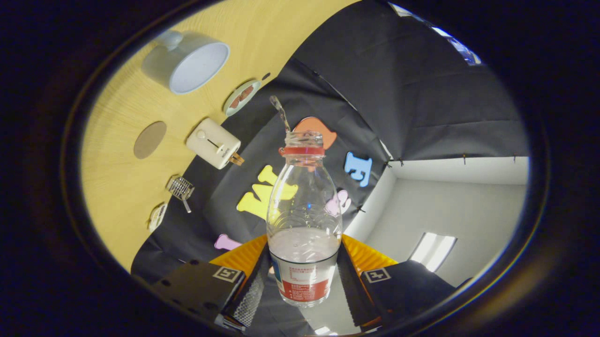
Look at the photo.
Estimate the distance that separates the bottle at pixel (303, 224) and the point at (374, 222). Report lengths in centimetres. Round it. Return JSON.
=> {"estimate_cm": 198}
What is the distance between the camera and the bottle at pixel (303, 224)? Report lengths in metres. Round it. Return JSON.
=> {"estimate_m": 0.10}
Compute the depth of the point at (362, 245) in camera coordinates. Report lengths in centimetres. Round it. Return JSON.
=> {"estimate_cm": 10}
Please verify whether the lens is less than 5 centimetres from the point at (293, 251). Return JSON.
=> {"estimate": false}
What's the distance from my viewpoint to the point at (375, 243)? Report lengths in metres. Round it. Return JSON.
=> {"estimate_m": 1.54}
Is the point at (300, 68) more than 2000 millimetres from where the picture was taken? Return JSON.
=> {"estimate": false}
